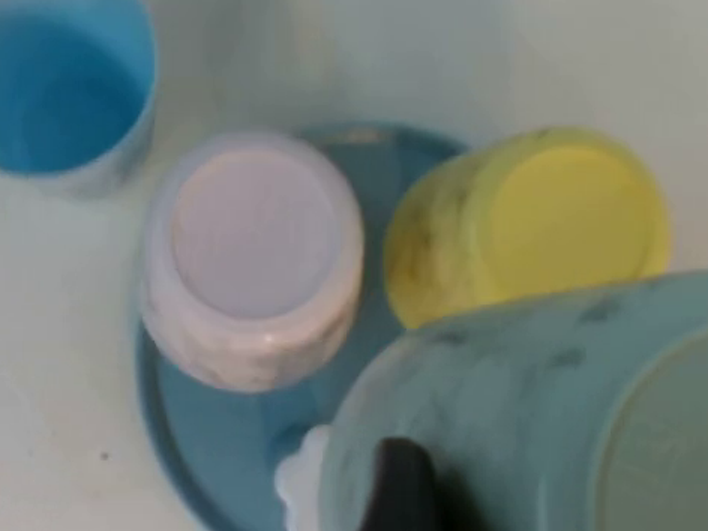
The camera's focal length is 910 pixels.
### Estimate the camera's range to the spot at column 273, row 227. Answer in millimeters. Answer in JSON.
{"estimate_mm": 239}

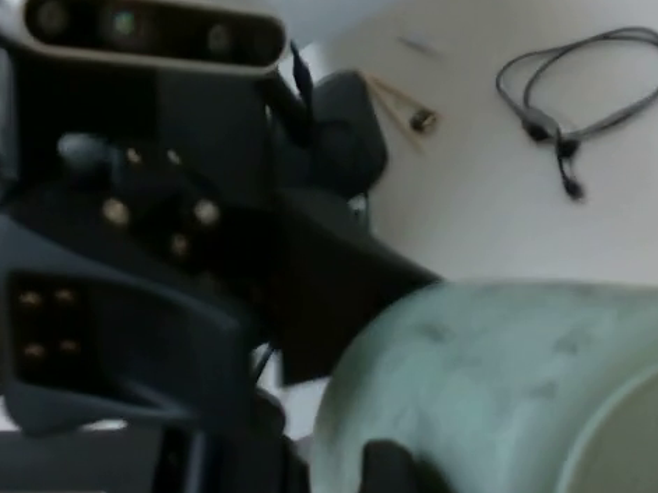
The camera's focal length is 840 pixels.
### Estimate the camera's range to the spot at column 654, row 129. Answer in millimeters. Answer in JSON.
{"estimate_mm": 670}

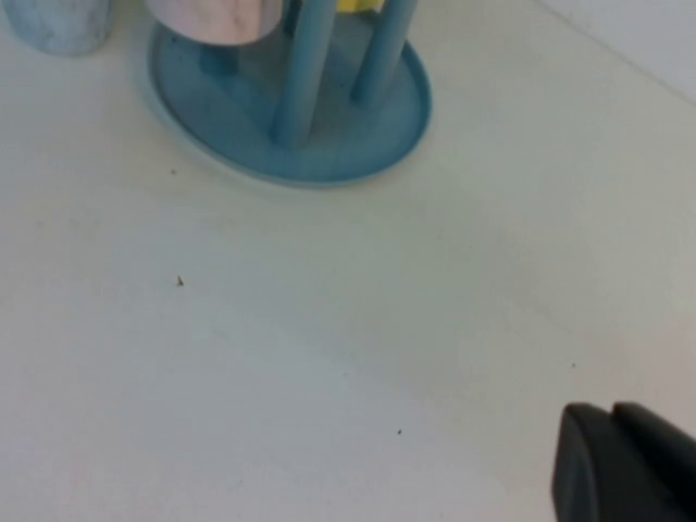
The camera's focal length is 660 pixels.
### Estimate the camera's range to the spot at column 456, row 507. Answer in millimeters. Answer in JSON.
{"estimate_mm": 330}

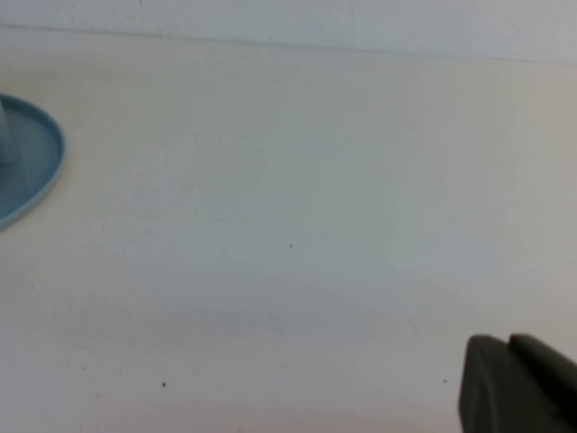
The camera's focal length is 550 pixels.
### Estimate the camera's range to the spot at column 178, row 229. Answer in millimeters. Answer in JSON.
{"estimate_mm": 353}

